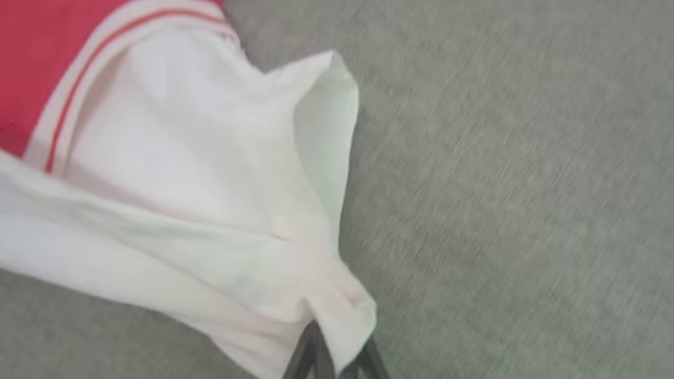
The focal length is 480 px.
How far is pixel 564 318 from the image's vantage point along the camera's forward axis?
0.457 feet

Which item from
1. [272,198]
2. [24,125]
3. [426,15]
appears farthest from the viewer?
[426,15]

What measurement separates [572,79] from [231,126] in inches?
4.73

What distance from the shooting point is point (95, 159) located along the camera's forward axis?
14.2cm

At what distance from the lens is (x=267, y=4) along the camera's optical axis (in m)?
0.18

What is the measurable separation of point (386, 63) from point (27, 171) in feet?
0.37

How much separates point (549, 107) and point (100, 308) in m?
0.16

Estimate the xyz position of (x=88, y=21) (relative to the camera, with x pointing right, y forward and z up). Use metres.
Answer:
(-0.080, 0.159, 0.054)

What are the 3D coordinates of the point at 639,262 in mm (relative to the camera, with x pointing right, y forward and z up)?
(94, 148, -23)

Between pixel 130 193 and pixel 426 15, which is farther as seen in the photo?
pixel 426 15

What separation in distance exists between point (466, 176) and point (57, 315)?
131 millimetres

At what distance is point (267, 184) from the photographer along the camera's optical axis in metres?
0.12

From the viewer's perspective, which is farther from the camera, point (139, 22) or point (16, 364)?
point (139, 22)

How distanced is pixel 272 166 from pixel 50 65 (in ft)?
0.29

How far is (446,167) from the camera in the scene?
6.10 inches

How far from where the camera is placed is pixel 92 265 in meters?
0.13

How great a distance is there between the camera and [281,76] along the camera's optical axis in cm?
14.0

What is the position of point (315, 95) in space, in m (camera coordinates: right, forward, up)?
(-0.007, 0.145, 0.027)

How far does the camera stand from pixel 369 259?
142 mm

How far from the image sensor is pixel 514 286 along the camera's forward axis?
0.14m

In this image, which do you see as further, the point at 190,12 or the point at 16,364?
the point at 190,12

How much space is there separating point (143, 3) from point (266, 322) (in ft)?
0.37

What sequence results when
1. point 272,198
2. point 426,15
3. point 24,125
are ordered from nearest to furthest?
1. point 272,198
2. point 24,125
3. point 426,15
